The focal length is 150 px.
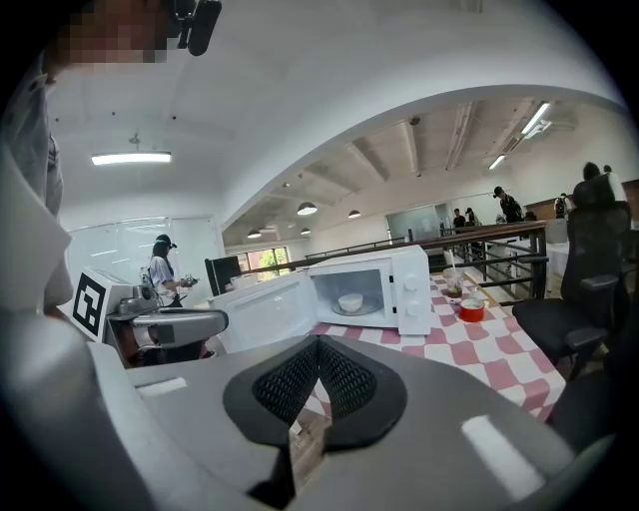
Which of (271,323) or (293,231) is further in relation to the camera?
(293,231)

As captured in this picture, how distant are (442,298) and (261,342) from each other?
74.3cm

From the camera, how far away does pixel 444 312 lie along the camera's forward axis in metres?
0.44

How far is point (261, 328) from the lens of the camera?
0.43 metres

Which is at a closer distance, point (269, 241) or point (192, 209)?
point (192, 209)

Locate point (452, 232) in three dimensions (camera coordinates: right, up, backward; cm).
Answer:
(397.8, 74.0, -362.5)

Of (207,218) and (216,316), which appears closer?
(216,316)

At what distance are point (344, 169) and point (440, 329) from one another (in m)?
4.73

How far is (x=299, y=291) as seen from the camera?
1.858 feet

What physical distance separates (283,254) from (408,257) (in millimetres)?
5259

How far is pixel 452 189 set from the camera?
3645 millimetres

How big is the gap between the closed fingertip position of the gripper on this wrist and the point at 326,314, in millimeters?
525

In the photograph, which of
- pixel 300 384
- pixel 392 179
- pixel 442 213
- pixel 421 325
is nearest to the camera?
pixel 300 384

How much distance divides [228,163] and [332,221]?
13.386 ft

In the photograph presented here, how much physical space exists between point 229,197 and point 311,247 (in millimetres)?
3530

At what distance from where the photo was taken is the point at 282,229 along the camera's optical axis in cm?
547.9

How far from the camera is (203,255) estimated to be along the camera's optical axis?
263.7cm

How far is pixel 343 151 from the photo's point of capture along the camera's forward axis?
3314mm

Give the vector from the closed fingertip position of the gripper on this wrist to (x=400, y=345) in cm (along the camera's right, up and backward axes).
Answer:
(24.0, -20.5, -26.0)

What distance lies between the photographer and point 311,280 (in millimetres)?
604

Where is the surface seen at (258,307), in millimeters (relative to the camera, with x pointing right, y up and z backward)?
(-193, -159, -434)

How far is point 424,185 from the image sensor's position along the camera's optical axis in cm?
413.3

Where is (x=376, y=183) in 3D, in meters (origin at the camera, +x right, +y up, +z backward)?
(2.080, 2.703, -5.007)

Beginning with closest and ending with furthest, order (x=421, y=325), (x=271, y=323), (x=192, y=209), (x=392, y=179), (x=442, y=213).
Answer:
1. (x=421, y=325)
2. (x=271, y=323)
3. (x=192, y=209)
4. (x=442, y=213)
5. (x=392, y=179)

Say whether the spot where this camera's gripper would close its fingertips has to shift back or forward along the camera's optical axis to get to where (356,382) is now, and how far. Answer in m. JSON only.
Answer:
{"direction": "back", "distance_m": 0.043}

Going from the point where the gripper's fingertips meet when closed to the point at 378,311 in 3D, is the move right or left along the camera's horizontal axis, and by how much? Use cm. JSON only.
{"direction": "right", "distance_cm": 22.0}

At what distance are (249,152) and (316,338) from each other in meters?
2.98
